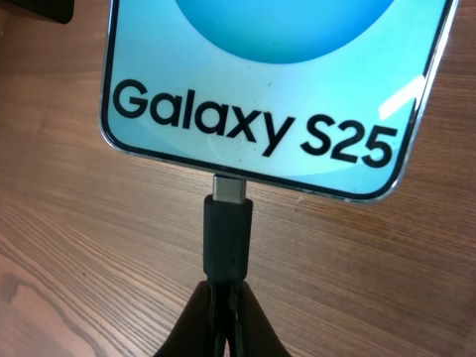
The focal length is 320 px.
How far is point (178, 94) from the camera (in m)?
0.073
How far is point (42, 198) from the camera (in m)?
0.514
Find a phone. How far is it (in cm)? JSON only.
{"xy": [265, 90], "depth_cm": 7.0}
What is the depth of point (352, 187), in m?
0.070
